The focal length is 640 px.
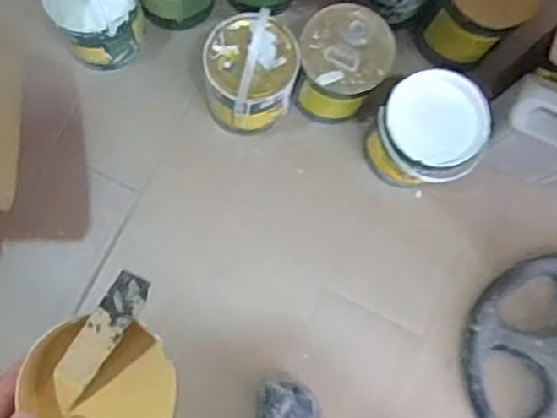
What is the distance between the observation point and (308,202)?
1247 millimetres

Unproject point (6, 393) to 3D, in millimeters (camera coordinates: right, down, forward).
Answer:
(-145, 99, 334)

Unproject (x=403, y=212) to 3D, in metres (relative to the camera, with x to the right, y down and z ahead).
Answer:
(0.234, 0.005, 1.255)

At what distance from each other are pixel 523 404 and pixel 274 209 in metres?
0.551

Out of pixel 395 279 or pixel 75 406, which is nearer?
pixel 75 406

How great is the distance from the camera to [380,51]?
1.121 meters

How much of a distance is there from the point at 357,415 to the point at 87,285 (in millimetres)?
557

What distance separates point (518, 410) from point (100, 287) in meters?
0.776

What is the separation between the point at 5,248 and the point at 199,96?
0.478 metres

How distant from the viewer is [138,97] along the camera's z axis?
1.242m

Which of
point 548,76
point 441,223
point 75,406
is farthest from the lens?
point 441,223

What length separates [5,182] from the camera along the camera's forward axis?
0.952 metres

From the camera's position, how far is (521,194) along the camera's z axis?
1319mm

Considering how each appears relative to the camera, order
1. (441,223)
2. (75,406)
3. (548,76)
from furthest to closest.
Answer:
1. (441,223)
2. (548,76)
3. (75,406)

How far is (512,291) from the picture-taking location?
1236 mm

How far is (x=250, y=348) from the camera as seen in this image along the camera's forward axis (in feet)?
4.051

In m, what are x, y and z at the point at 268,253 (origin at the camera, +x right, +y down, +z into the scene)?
(-0.021, 0.085, 1.244)

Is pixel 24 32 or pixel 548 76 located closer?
pixel 548 76

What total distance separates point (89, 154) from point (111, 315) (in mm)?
955

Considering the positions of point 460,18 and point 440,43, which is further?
point 440,43

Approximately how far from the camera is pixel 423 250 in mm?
1236

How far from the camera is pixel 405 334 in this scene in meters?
1.226

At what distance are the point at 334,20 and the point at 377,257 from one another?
0.443 m
